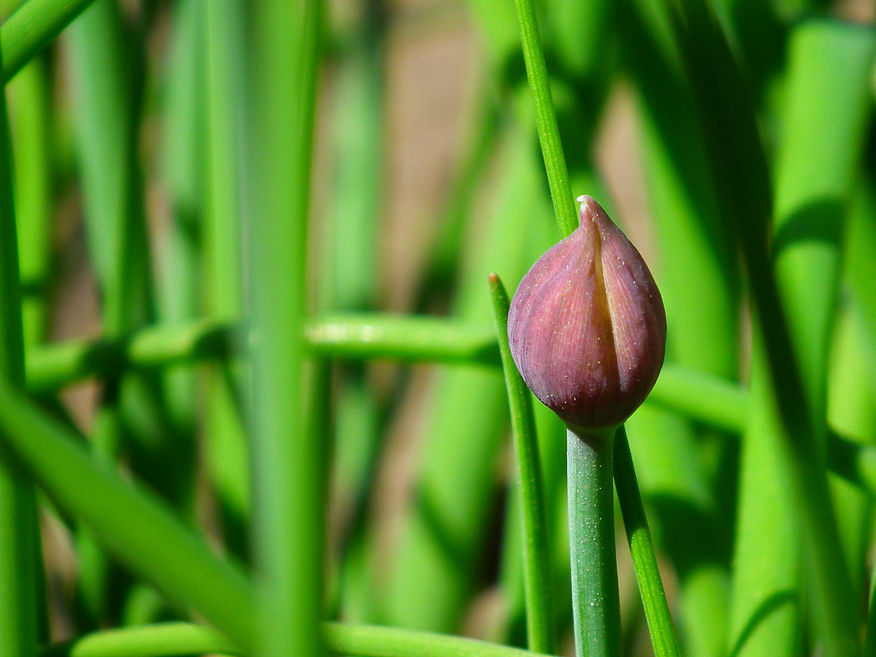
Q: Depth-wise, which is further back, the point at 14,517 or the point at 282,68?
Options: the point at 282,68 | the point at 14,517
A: the point at 14,517
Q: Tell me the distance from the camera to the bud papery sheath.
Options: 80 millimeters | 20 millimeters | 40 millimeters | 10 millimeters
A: 80 millimeters
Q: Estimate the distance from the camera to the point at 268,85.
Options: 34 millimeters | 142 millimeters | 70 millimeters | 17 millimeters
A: 70 millimeters
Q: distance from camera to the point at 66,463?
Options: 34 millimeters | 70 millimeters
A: 70 millimeters
